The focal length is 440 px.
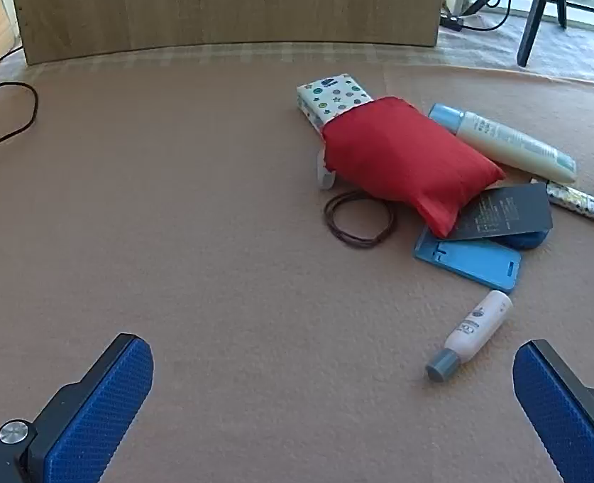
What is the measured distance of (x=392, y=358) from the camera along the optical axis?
262mm

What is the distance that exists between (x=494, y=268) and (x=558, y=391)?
0.230 meters

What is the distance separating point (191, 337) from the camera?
0.905 ft

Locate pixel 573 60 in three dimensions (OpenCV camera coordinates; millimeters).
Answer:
(380, -247, 478)

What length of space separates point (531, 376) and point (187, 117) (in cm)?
38.4

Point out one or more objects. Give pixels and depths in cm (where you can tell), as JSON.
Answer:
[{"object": "brown hair tie", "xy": [358, 219]}, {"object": "patterned packet", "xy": [332, 95], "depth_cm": 37.2}]

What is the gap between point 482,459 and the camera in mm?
220

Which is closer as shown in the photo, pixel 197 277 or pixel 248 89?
pixel 197 277

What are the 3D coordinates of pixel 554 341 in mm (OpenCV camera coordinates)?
(176, 72, 259)

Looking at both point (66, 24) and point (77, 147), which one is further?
point (66, 24)

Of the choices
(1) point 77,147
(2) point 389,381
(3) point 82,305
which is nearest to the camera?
(2) point 389,381

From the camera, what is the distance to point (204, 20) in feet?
1.526

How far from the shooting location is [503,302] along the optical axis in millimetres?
259

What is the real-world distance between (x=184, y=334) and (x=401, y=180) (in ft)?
0.579

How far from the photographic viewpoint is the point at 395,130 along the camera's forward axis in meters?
0.303

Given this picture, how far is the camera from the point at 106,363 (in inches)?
3.68

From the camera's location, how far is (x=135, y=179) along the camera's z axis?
358mm

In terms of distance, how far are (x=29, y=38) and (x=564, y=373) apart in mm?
649
